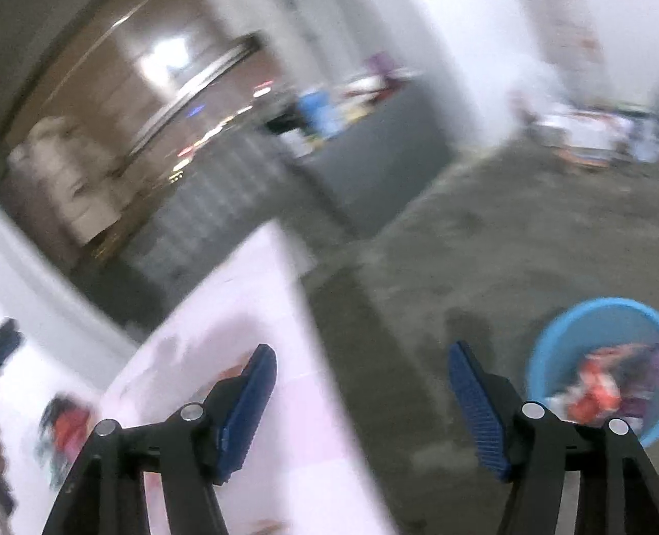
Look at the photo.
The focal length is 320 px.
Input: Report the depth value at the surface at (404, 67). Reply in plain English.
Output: Roughly 109.8 cm.
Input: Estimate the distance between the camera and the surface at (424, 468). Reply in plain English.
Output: 53.1 cm or so.
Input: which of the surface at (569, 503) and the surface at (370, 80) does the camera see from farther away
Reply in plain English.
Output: That would be the surface at (370, 80).
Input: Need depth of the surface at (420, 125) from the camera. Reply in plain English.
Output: It's 104.8 cm away.
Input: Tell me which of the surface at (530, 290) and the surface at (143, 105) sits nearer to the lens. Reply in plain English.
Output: I'd say the surface at (530, 290).
